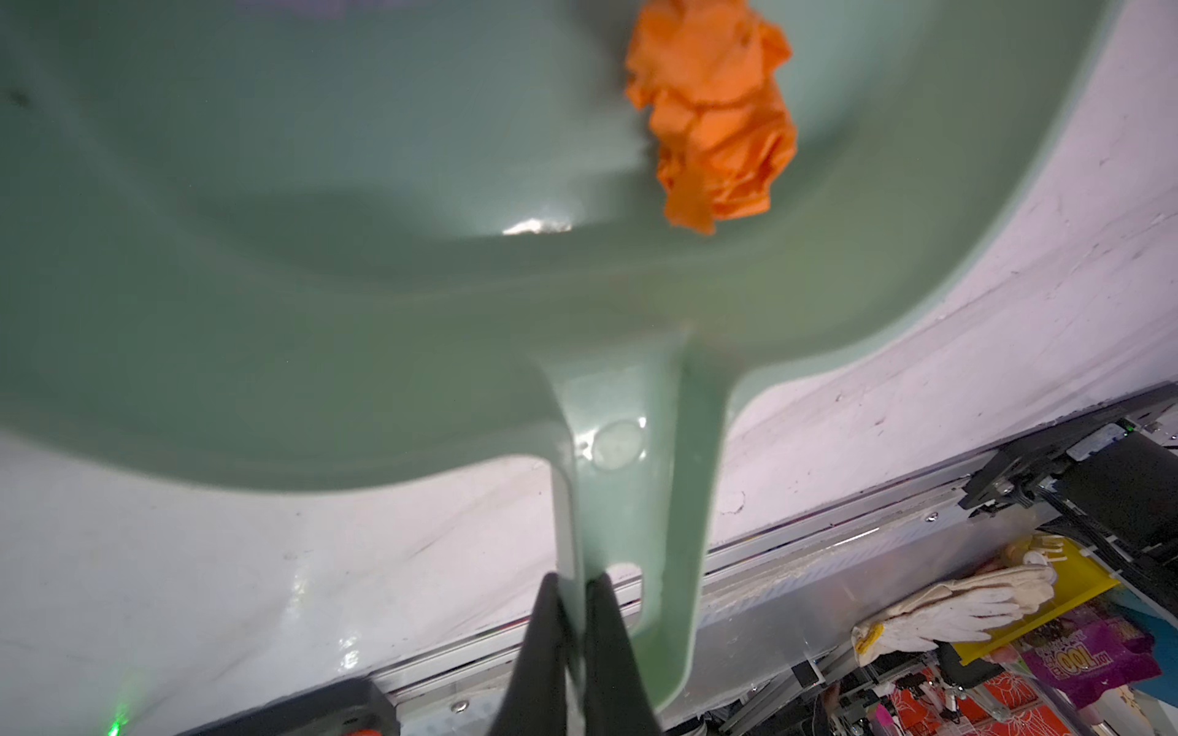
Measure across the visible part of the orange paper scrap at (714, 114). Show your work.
Actual size ≈ 2.0 cm
Opposite edges: (649, 119), (789, 110)
Apparent size = √((789 − 649)² + (119 − 110)²) = 140 px
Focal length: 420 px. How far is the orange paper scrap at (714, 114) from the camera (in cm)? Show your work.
Distance = focal length × actual size / apparent size = 420 × 2.0 / 140 = 6.0 cm
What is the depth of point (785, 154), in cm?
6.2
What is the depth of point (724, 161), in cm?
6.1
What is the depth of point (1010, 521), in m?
0.458
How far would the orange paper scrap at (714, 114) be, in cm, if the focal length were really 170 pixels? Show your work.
Distance = focal length × actual size / apparent size = 170 × 2.0 / 140 = 2.4 cm
